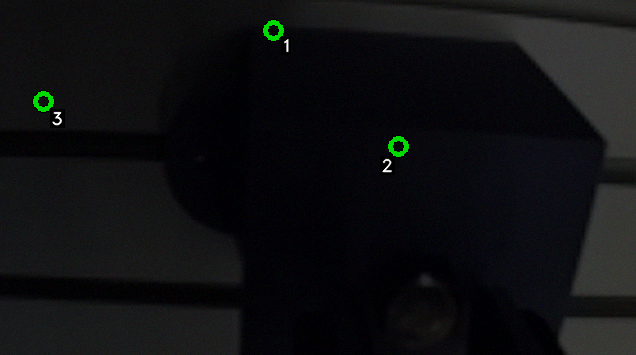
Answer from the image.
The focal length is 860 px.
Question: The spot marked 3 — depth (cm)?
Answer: 23.4

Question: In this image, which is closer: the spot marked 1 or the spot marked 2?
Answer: spot marked 2

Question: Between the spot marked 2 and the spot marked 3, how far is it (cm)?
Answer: 11.5

